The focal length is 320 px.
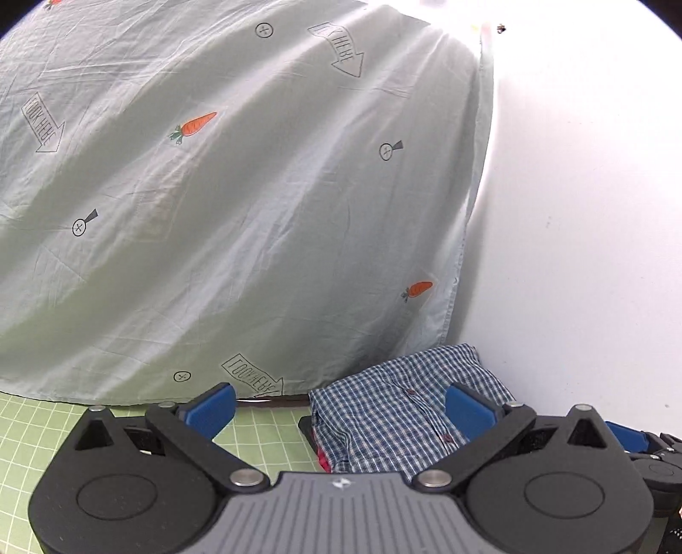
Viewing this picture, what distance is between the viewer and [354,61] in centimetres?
39.2

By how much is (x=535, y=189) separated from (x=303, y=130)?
1.210 feet

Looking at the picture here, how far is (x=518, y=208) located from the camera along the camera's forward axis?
439 millimetres

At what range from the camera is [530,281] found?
1.394 feet

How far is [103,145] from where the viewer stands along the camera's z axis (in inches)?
12.55

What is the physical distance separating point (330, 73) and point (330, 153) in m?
0.14

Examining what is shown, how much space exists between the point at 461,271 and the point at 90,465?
58.8cm

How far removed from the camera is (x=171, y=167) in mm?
369

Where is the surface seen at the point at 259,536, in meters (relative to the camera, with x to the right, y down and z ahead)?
(-0.014, 0.039, 0.044)

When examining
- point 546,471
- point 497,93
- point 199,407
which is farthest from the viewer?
point 497,93

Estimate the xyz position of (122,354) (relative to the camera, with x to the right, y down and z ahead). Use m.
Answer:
(-0.364, 0.072, 0.437)

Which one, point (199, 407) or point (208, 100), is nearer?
point (199, 407)

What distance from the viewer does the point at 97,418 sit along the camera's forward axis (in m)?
0.07

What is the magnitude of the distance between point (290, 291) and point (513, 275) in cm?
35.8

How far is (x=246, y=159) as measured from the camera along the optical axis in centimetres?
40.5

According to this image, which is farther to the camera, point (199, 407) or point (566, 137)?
point (566, 137)

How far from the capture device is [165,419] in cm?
8.0

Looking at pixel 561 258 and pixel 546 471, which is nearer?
pixel 546 471

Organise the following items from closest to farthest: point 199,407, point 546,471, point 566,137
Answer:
point 546,471 → point 199,407 → point 566,137

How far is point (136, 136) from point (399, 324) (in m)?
0.56

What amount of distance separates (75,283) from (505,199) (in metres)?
0.71

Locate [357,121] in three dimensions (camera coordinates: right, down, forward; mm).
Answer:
(27, -295, 431)

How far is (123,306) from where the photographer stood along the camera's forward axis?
41.6 centimetres
